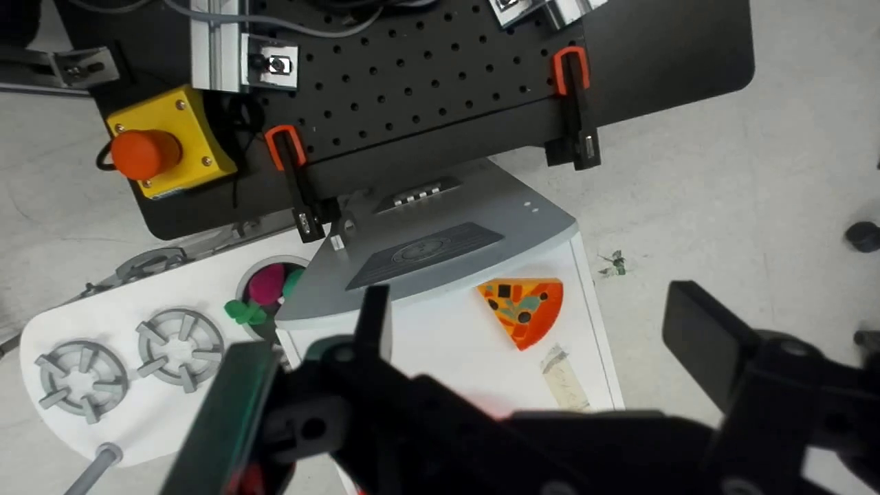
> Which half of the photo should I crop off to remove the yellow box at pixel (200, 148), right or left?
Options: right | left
left
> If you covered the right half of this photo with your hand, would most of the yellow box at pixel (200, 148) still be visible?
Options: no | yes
yes
